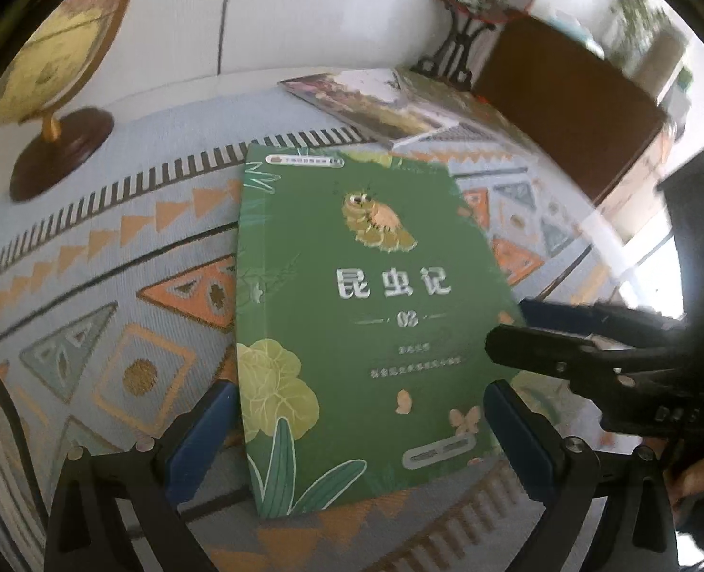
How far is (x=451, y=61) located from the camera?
1.271 feet

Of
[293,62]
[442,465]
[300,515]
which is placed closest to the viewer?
[300,515]

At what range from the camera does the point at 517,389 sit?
14.1 cm

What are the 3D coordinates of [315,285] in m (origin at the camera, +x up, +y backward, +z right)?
(0.000, -0.140, -0.018)

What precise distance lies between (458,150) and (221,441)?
1.044ft

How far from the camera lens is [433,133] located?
0.911ft

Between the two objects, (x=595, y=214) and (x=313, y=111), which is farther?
(x=595, y=214)

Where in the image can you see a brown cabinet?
[569, 108]

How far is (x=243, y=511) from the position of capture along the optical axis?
8.5cm

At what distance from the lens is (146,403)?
0.096m

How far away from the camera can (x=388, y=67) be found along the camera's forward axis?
0.392 metres

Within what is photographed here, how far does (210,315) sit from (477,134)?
36.7 cm

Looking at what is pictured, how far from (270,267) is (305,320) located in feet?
0.107

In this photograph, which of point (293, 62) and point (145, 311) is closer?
point (145, 311)

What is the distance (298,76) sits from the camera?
30.1cm

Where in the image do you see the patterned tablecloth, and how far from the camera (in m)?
(126, 313), 0.113 m

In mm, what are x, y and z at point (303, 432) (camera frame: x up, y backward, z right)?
(-57, -104, -19)

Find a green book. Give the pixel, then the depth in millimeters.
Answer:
[364, 313], 138 millimeters

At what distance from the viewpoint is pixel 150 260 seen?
0.131 metres

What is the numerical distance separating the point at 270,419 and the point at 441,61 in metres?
0.565
